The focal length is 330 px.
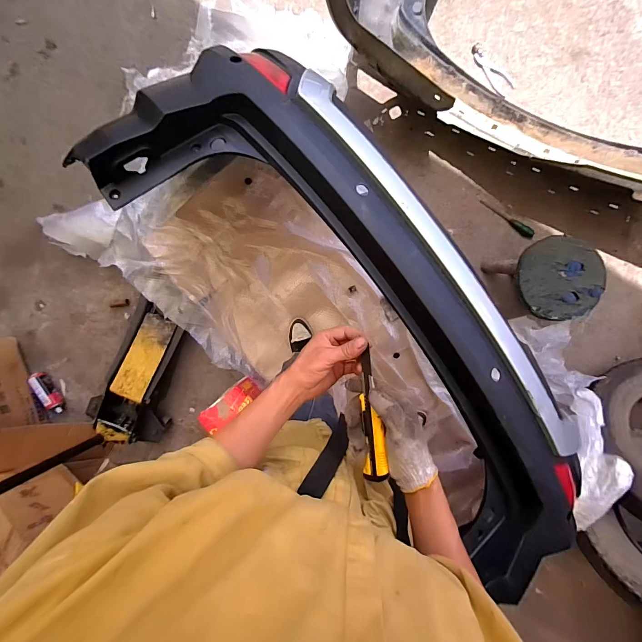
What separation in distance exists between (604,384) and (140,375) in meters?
1.799

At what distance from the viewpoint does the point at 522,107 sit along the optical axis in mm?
1289

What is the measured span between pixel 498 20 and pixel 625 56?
1.649 ft

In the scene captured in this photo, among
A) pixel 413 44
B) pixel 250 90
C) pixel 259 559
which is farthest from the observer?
pixel 413 44

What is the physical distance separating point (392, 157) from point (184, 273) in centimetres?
99.0

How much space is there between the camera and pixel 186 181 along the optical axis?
131.7 centimetres

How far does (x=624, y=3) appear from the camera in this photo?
1248 millimetres

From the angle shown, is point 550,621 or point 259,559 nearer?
point 259,559

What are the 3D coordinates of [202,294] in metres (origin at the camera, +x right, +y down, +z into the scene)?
(-0.496, -0.109, 1.371)

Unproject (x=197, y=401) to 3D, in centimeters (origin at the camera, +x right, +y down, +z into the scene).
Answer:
(-56.2, 36.4, 148.5)

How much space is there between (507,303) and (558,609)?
1.251m

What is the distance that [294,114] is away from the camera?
2.390 ft

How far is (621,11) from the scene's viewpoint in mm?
1252

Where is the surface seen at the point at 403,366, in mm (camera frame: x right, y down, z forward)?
(350, 191, 1382)

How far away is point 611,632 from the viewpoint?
1203 millimetres

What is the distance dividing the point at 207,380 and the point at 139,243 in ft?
2.180

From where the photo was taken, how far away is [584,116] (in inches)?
50.74

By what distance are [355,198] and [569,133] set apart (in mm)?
1123

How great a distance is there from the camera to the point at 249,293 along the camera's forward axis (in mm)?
1390

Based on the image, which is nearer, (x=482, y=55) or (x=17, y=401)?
(x=482, y=55)

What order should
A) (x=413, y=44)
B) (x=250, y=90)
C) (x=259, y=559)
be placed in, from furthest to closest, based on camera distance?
(x=413, y=44) → (x=250, y=90) → (x=259, y=559)

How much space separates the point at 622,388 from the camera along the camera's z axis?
1.177m
